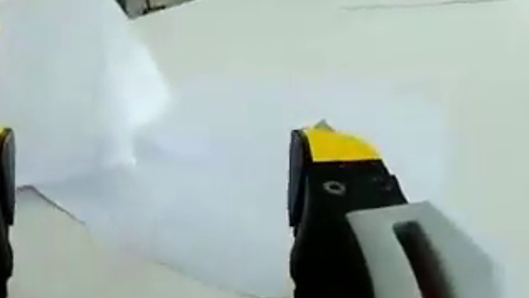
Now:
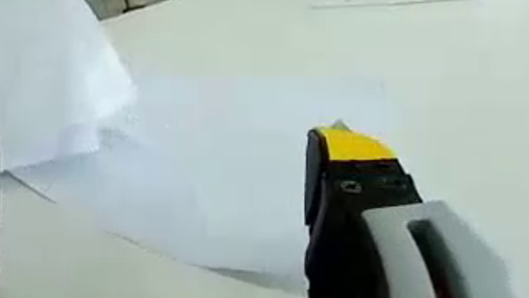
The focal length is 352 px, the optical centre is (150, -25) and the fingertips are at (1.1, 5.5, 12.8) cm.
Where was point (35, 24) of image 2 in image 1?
[60, 24]
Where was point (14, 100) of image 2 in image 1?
[37, 105]
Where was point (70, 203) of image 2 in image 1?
[99, 223]
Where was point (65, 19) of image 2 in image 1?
[92, 20]
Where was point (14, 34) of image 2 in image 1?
[37, 35]
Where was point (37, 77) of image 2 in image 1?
[63, 83]
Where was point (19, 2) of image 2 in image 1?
[42, 2]
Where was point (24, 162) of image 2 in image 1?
[49, 177]
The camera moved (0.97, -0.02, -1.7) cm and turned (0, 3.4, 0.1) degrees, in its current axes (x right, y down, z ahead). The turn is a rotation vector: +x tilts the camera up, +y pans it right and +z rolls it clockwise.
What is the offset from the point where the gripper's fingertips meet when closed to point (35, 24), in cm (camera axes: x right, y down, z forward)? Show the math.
In image 1: (60, 24)
Lens distortion: small
Without the rotation = (60, 24) rotated by (0, -3.4, -0.1) degrees = (37, 25)
Parallax in x = 37 - 35 = 2 px, too small to triangulate
Depth by eye ≈ 28.8 cm
Right of the camera ≈ -9.8 cm
Down from the camera ≈ 4.1 cm
Offset = (right, down, depth) - fingertips = (-9.8, 4.1, 28.8) - (1.1, 5.5, 12.8) = (-10.9, -1.4, 16.0) cm
Between the fingers? no
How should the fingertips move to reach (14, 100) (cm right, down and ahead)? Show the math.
In image 1: (37, 105)
Lens distortion: too large to triangulate
Depth by eye ≈ 22.0 cm
Right of the camera ≈ -9.5 cm
Down from the camera ≈ 8.7 cm
Offset = (right, down, depth) - fingertips = (-9.5, 8.7, 22.0) - (1.1, 5.5, 12.8) = (-10.6, 3.2, 9.2) cm
Between the fingers? no
